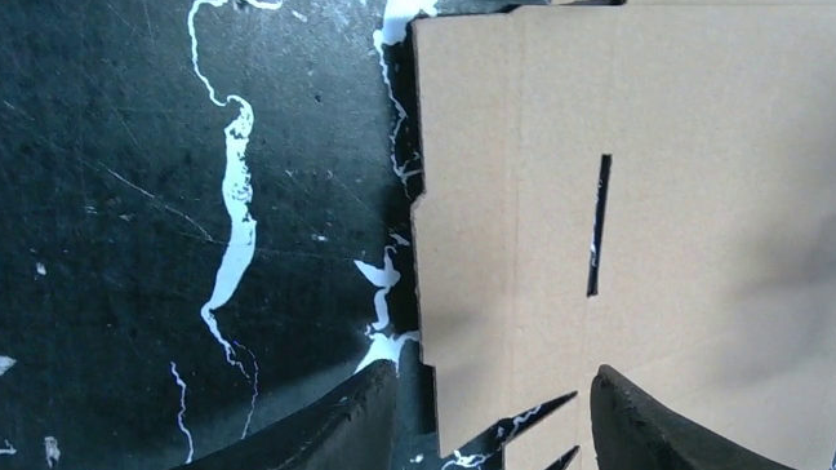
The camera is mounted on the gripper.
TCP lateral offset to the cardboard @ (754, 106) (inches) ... 4 right
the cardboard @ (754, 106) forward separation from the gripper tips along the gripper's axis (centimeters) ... 10
